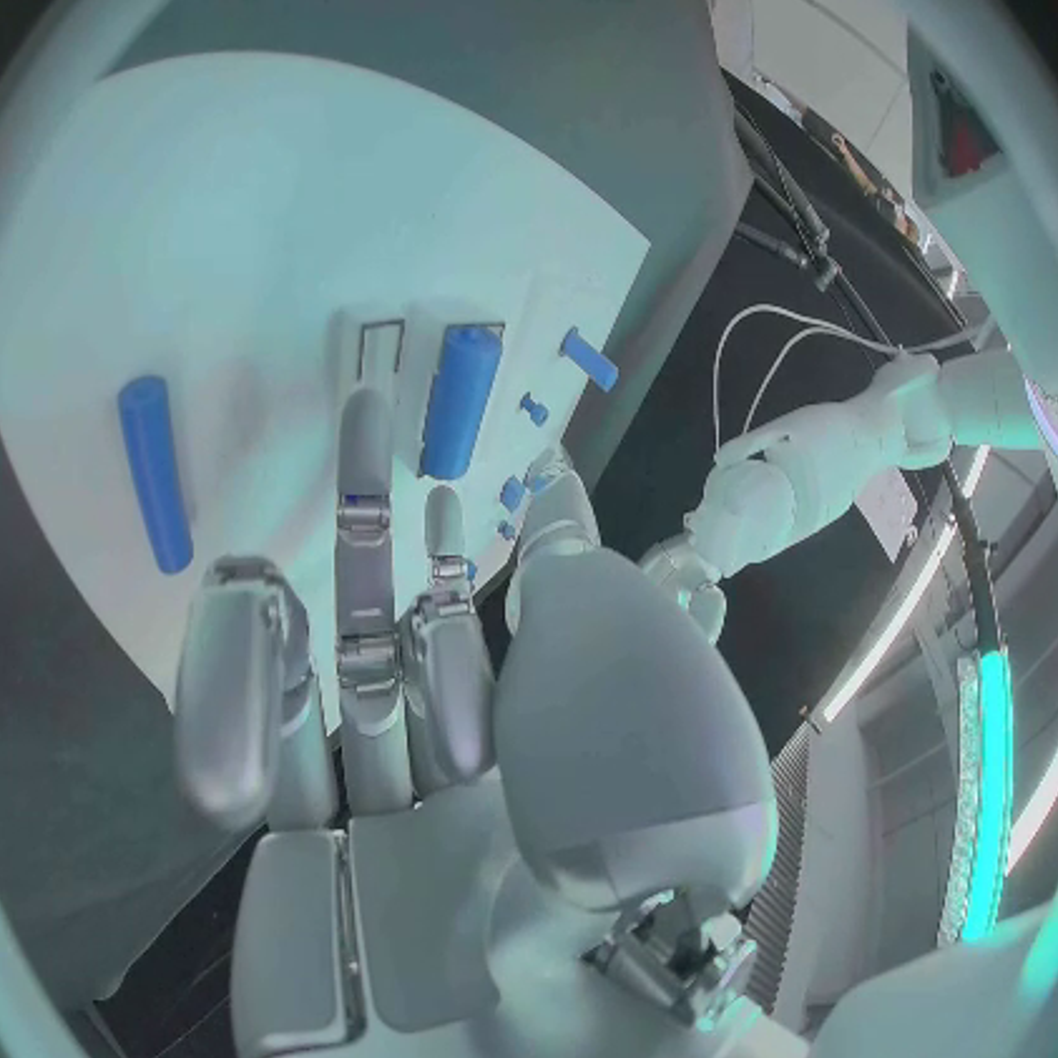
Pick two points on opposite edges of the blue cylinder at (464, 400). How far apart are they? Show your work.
Actual size: about 2.4 cm
Endpoints: (431, 392), (485, 406)
Size in the image = sqrt((485 - 431)^2 + (406 - 392)^2) = 56 px
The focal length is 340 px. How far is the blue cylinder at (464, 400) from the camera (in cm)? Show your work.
Distance = focal length * actual size / size in the image = 340 * 2.4 / 56 = 14.6 cm
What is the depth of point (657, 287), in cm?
32.3
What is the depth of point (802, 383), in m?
0.49
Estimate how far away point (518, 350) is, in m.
0.19
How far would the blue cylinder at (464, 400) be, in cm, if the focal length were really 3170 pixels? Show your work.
Distance = focal length * actual size / size in the image = 3170 * 2.4 / 56 = 135.9 cm
